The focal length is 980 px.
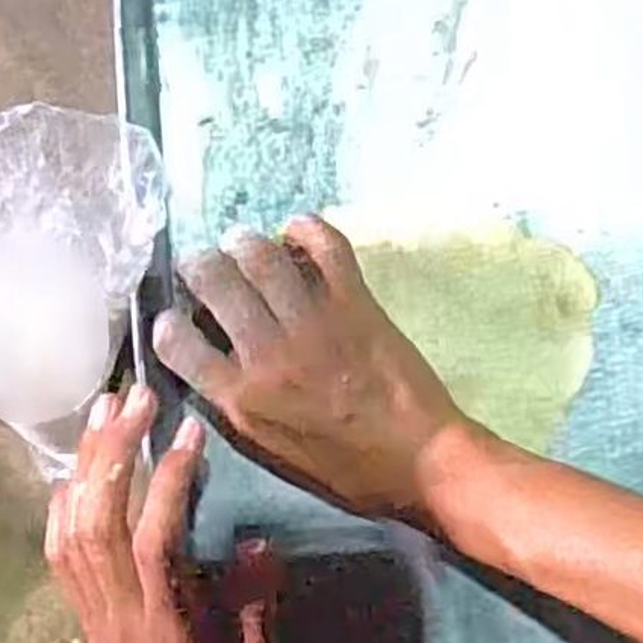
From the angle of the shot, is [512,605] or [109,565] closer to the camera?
[109,565]

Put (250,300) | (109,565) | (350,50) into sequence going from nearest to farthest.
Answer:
1. (109,565)
2. (250,300)
3. (350,50)

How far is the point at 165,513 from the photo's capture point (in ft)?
1.146

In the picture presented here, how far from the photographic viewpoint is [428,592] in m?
0.456

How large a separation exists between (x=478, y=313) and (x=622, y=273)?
6.6cm

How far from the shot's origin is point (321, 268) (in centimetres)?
39.3

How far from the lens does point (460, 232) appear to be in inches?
17.38

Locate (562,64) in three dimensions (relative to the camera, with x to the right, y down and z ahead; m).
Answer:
(0.106, -0.114, 0.449)

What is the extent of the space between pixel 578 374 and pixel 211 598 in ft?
0.643

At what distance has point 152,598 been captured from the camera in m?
0.350

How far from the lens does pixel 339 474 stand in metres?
0.409

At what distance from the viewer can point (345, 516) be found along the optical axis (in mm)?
457

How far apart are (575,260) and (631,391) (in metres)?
0.063

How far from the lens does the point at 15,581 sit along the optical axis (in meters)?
0.467

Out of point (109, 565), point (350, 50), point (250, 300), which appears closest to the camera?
point (109, 565)

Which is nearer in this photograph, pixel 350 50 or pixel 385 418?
pixel 385 418

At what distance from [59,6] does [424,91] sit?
6.99 inches

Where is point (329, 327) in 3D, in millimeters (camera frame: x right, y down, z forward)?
(3, 3, 394)

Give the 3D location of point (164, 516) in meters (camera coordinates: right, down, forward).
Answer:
(-0.057, 0.071, 0.349)

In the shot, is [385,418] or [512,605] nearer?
[385,418]

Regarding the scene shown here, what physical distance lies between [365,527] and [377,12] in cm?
23.6

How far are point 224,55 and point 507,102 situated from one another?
0.131 meters

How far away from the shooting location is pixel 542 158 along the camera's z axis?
0.448 meters
